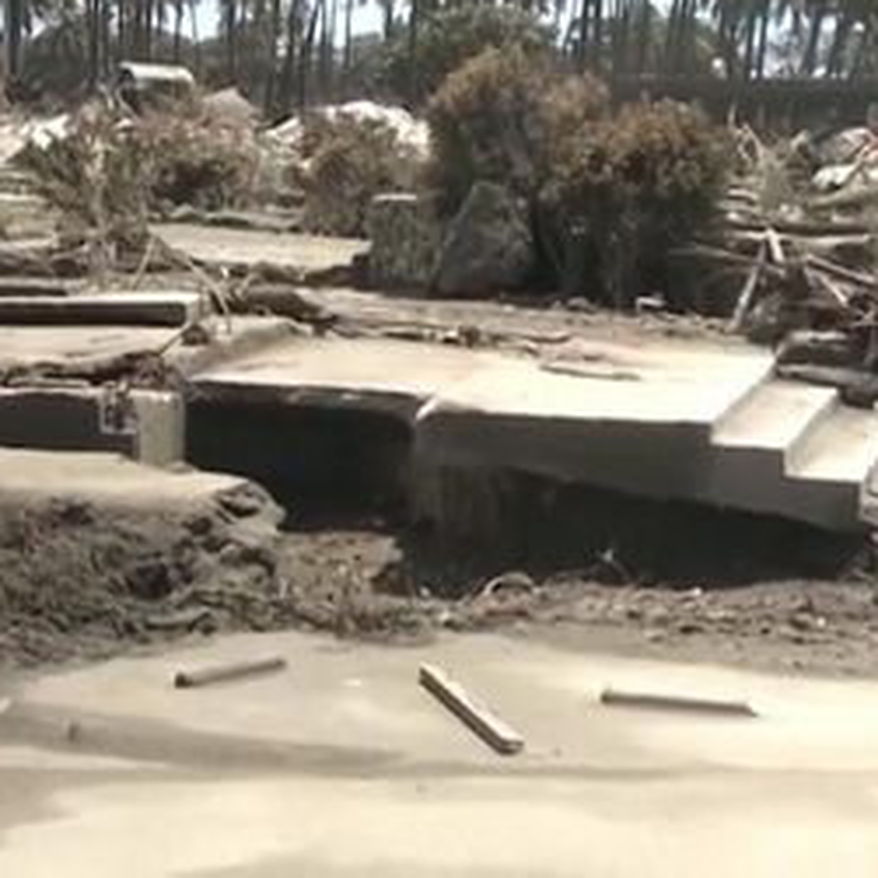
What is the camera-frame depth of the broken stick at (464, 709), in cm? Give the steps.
Edge pixels: (417, 668), (519, 753)
Real span across the view ≈ 41.0 cm
Apparent span = √((519 − 417)² + (753 − 668)²) = 133 px
Focal length ≈ 2090 px
Depth = focal length × real span / apparent span = 2090 × 41.0 / 133 = 644.3 cm
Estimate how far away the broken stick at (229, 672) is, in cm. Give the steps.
Edge pixels: (172, 682), (287, 661)
Real span across the view ≈ 38.3 cm
Apparent span = √((287 − 172)² + (682 − 661)²) = 117 px
Depth = focal length × real span / apparent span = 2090 × 38.3 / 117 = 684.2 cm
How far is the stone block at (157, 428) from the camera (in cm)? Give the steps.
Edge pixels: (157, 390), (157, 466)
Real span across the view ≈ 33.8 cm
Apparent span = 466 − 390 = 76 px
Depth = focal length × real span / apparent span = 2090 × 33.8 / 76 = 929.5 cm
